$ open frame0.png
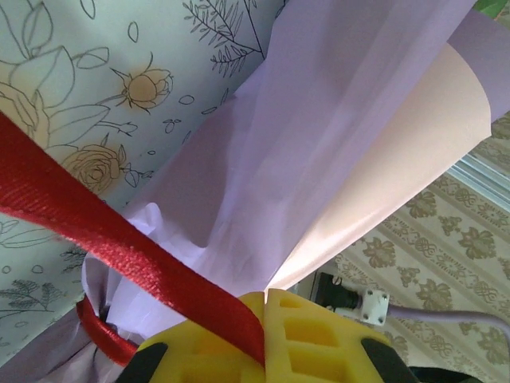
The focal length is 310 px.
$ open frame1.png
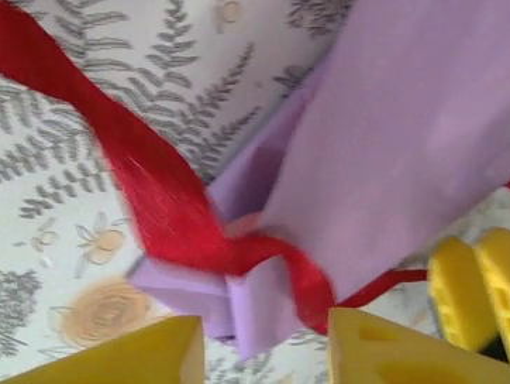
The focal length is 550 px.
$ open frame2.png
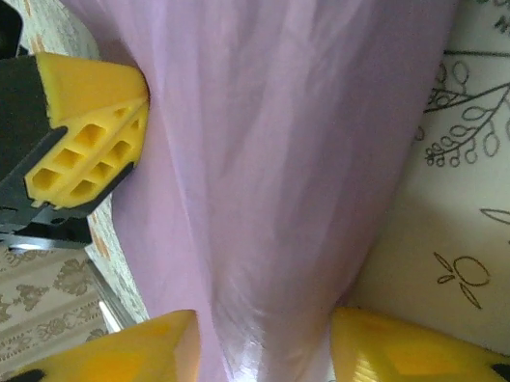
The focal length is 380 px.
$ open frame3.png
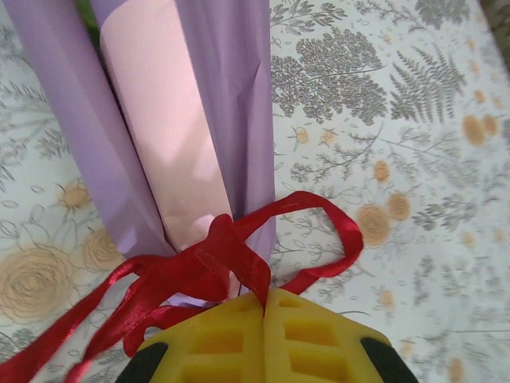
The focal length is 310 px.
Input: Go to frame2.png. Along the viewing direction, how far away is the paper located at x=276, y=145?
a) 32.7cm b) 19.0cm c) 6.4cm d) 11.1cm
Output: c) 6.4cm
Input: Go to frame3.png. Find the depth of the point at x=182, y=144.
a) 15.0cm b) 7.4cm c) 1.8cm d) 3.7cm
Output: a) 15.0cm
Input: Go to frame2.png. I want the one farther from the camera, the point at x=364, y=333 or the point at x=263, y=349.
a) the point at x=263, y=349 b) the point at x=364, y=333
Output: a) the point at x=263, y=349
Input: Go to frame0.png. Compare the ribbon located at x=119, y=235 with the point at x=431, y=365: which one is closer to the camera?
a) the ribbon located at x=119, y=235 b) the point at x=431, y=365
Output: a) the ribbon located at x=119, y=235
